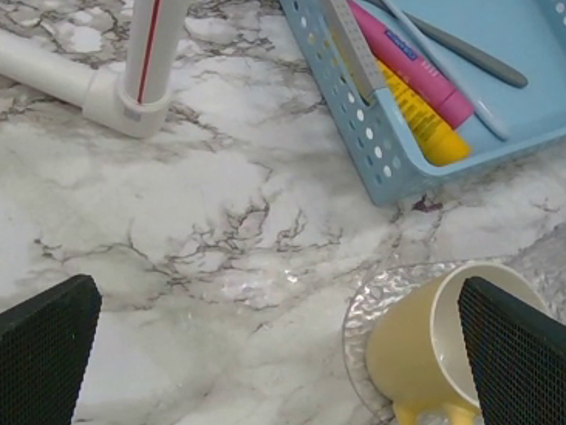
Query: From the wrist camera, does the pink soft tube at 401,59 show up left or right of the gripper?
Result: right
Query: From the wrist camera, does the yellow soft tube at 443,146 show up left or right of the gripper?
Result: right
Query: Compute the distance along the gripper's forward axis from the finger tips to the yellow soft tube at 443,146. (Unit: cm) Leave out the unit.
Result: 24.6
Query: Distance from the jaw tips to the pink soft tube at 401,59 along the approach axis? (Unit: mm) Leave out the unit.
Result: 308
